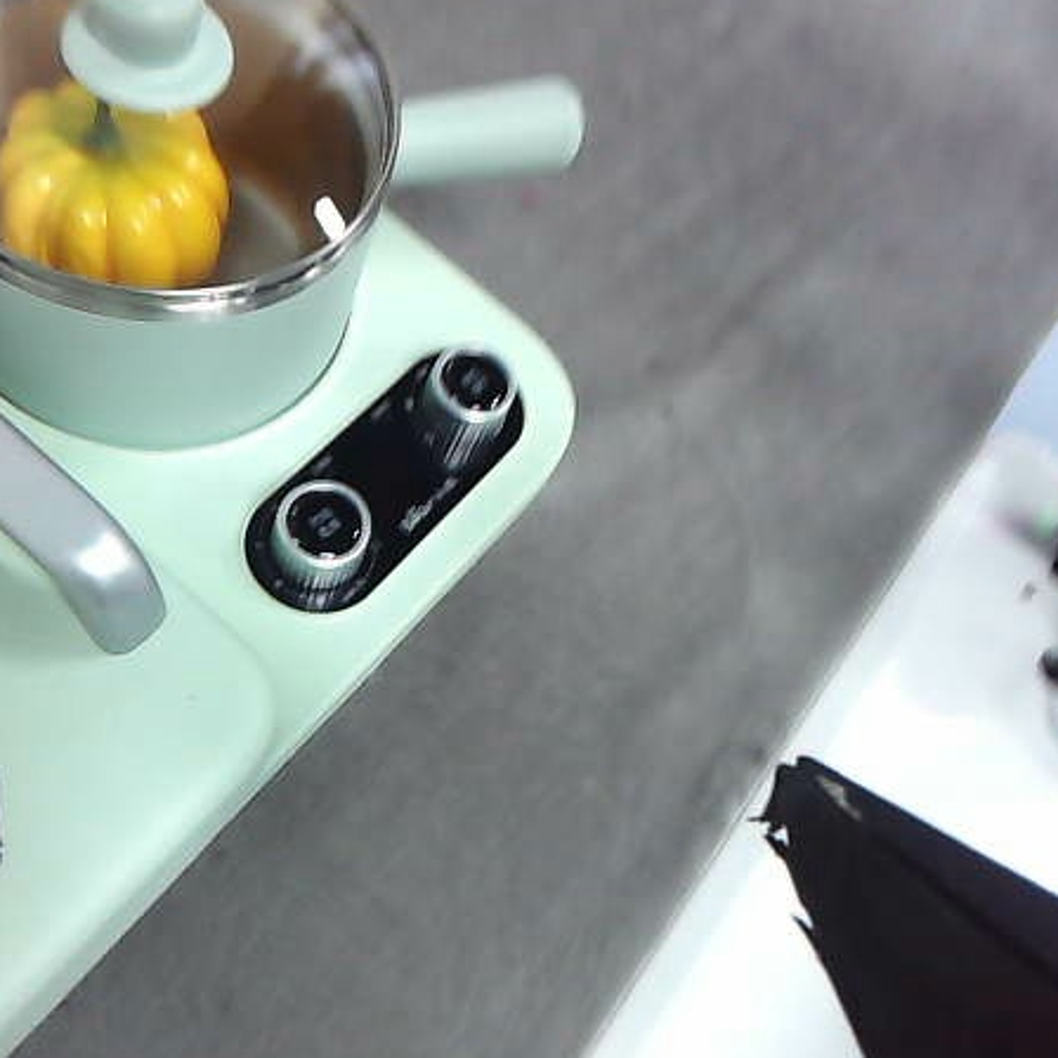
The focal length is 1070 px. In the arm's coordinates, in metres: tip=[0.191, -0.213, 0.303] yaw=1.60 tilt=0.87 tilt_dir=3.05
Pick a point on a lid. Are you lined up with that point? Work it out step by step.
Lid: at (164, 138)
Where the gripper would land, going straight down: (278, 1023)
Offset right in the picture ≈ -0.057 m
Offset up in the picture ≈ 0.266 m
Picture right, in the arm's axes = (cos(yaw), sin(yaw)) = (cos(1.60), sin(1.60)) = (-0.029, 1.000)
Picture up, in the arm's axes = (-sin(yaw), cos(yaw)) = (-1.000, -0.029)
Move = offset right × picture right + offset up × picture up = -0.057 × (-0.029, 1.000) + 0.266 × (-1.000, -0.029) = (-0.264, -0.065) m
New position = tip + move = (0.191, -0.213) + (-0.264, -0.065) = (-0.073, -0.278) m
Distance to move = √((-0.264)² + (-0.065)²) = 0.272 m
Lined up (within 0.02 m)? 0.272 ≥ 0.02, so no
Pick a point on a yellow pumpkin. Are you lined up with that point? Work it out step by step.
Yellow pumpkin: at (112, 194)
Where the gripper would land, going straight down: (278, 1023)
Offset right in the picture ≈ -0.072 m
Offset up in the picture ≈ 0.242 m
Picture right, in the arm's axes = (cos(yaw), sin(yaw)) = (cos(1.60), sin(1.60)) = (-0.029, 1.000)
Picture up, in the arm's axes = (-sin(yaw), cos(yaw)) = (-1.000, -0.029)
Move = offset right × picture right + offset up × picture up = -0.072 × (-0.029, 1.000) + 0.242 × (-1.000, -0.029) = (-0.240, -0.079) m
New position = tip + move = (0.191, -0.213) + (-0.240, -0.079) = (-0.049, -0.292) m
Distance to move = √((-0.240)² + (-0.079)²) = 0.253 m
Lined up (within 0.02 m)? 0.253 ≥ 0.02, so no
